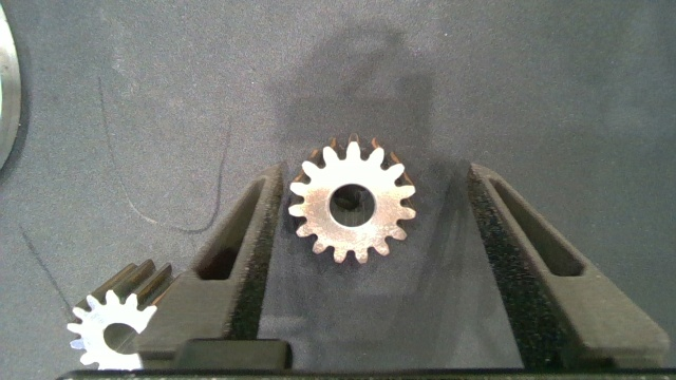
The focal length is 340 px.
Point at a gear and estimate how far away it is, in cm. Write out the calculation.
Pixel: (345, 172)
Endpoints: (333, 148), (369, 247)
Apparent span = √((369 − 333)² + (247 − 148)²) = 105 px
Physical span ≈ 3.5 cm
Distance = focal length × physical span ÷ apparent span = 340 × 3.5 ÷ 105 = 11.3 cm
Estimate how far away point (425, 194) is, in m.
0.137
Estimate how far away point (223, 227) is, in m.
0.093
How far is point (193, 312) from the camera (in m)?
0.069
